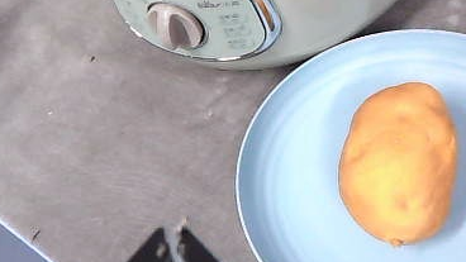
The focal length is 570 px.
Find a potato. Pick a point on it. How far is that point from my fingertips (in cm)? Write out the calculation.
Where the fingertips would meet: pixel (171, 242), depth ≈ 13.4 cm
Potato: pixel (399, 152), depth ≈ 30.4 cm
Ahead = object depth - fingertip depth = 30.4 - 13.4 = 17.0 cm
Right of the fingertips ≈ 12.1 cm
Down from the fingertips ≈ -1.5 cm
Total distance = sqrt(ahead^2 + right^2 + down^2) = sqrt(17.0^2 + 12.1^2 + (-1.5)^2) = 20.9 cm
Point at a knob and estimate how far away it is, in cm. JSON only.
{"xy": [177, 27], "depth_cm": 36.2}
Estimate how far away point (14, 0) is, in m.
0.568
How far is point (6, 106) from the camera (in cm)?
50.7
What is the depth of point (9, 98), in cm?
51.1
